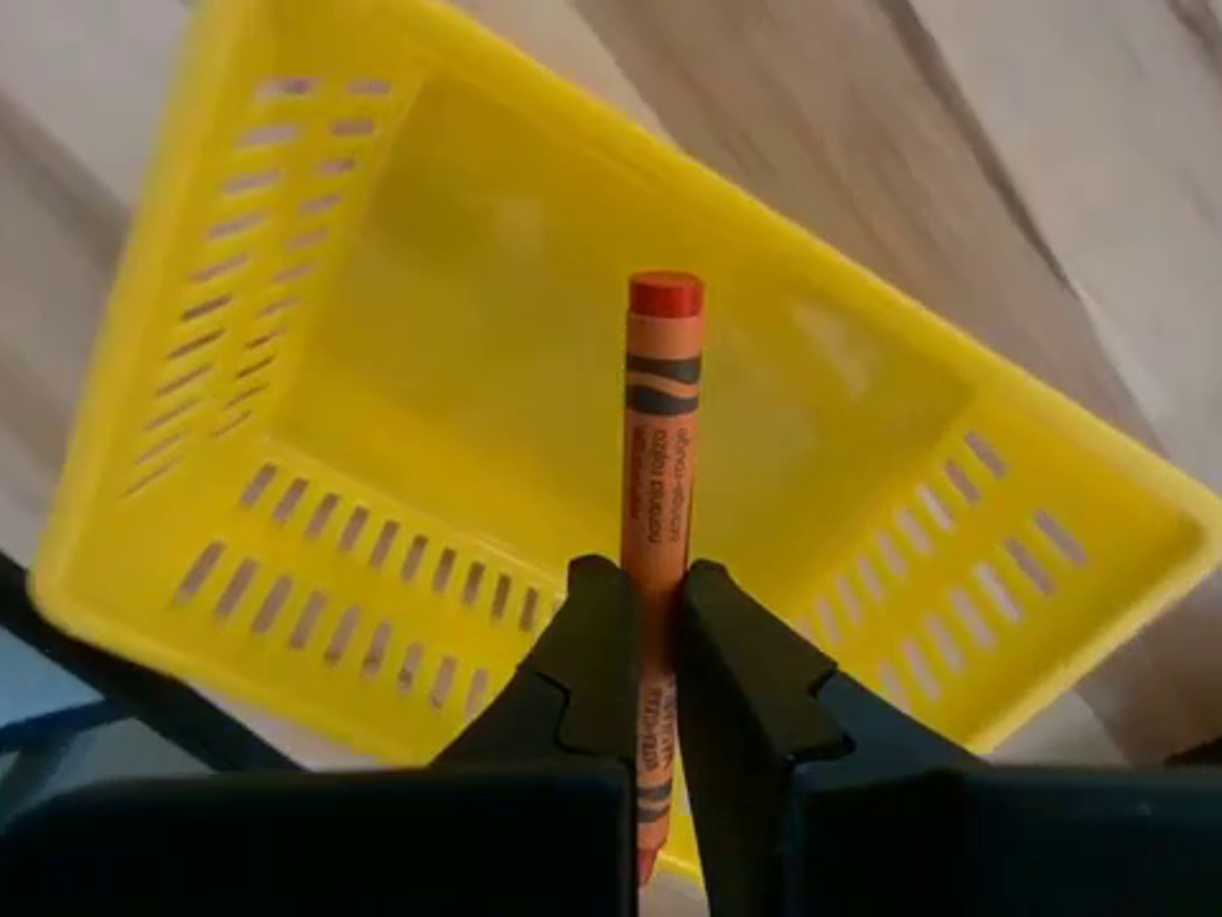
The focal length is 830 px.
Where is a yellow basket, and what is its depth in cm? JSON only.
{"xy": [339, 485], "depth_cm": 18.2}
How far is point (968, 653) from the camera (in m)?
0.15
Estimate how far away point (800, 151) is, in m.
0.15
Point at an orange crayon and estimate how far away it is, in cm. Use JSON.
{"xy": [668, 294], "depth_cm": 8.4}
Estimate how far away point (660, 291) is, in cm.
8.4
